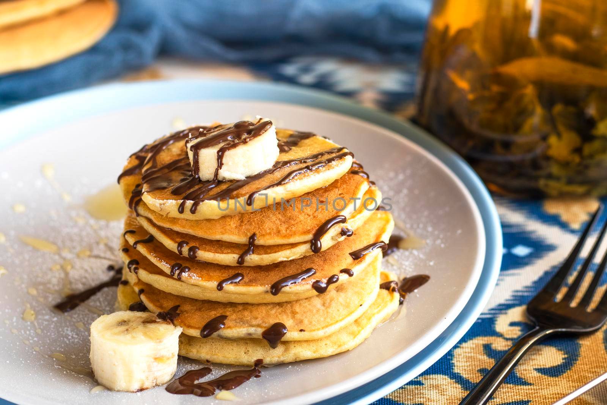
What is the depth value of the stack of pancakes at (x=256, y=251)?
roughly 30.3cm
The banana slice at (x=233, y=150) — depth?
roughly 30.4cm
What's farther from the viewpoint: the pancake at (x=266, y=273) or the fork tine at (x=570, y=259)?
the fork tine
Tell me which of pixel (x=161, y=92) and pixel (x=566, y=109) is more distant from the lens.
pixel (x=161, y=92)
Looking at this photo, what's the depth of pixel (x=403, y=150)?
roughly 40.9cm
In this picture, how far from the camera is pixel (x=71, y=245)?
roughly 36.8cm
